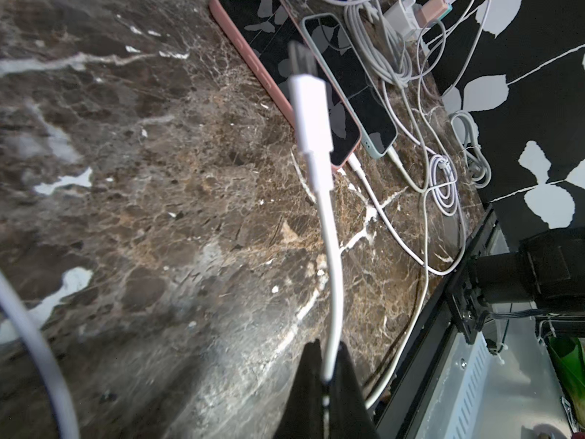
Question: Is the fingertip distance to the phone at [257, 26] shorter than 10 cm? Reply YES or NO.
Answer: NO.

